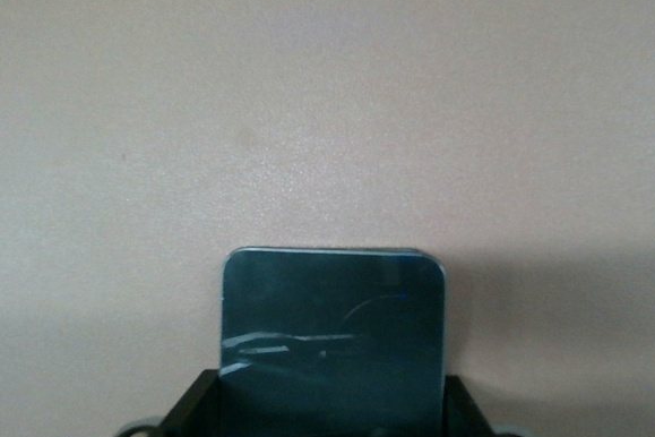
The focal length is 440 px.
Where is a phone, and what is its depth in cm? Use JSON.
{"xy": [333, 375], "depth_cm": 14.1}
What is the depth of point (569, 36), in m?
0.148
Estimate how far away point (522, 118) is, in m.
0.150
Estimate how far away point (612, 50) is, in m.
0.146
